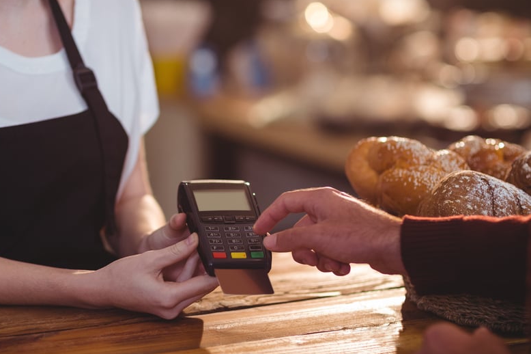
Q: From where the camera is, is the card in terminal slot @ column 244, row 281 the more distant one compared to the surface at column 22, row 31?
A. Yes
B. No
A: B. No
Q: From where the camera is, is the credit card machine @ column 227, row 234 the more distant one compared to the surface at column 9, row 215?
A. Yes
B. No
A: B. No
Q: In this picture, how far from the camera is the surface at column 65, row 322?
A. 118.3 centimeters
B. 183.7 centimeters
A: A. 118.3 centimeters
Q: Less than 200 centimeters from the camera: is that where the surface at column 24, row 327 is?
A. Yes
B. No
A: A. Yes
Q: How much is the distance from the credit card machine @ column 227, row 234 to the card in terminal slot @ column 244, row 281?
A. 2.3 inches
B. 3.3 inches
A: A. 2.3 inches
